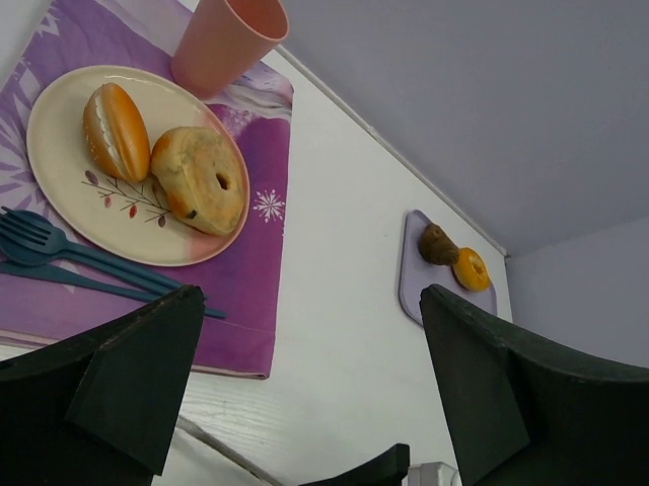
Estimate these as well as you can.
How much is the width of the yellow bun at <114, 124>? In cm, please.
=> 4.8 centimeters
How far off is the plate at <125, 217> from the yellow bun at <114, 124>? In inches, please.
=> 3.1 inches
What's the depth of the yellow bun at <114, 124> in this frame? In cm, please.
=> 31.7 centimeters
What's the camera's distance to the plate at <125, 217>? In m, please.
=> 0.345 meters
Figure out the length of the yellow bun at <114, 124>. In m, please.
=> 0.077 meters
